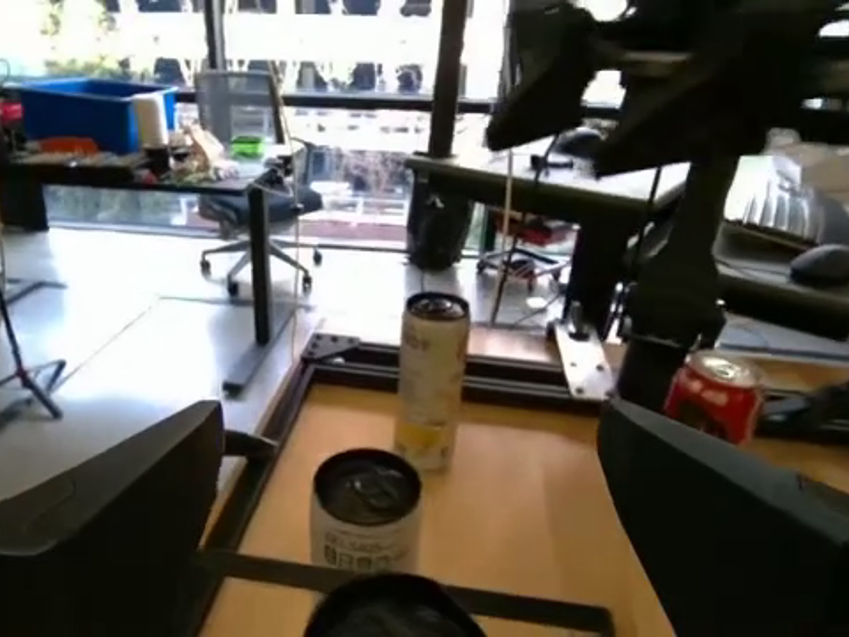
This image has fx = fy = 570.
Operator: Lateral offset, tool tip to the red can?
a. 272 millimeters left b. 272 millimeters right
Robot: b.
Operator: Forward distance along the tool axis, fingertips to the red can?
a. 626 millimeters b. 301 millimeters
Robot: b.
